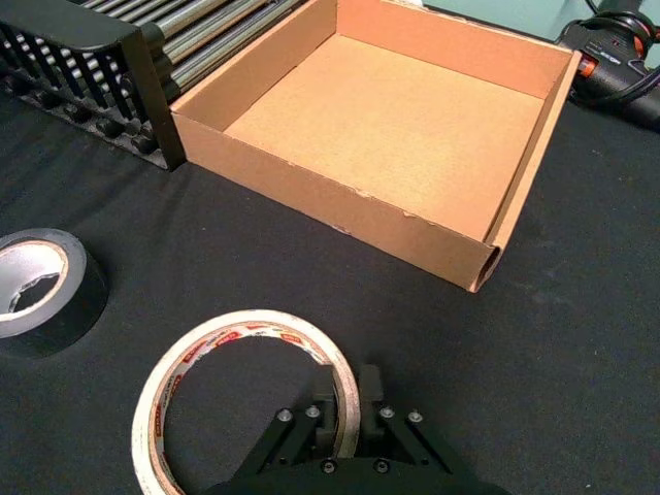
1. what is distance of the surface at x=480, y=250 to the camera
0.19 m
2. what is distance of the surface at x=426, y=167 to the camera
0.26 m
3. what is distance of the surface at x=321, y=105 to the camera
0.30 m
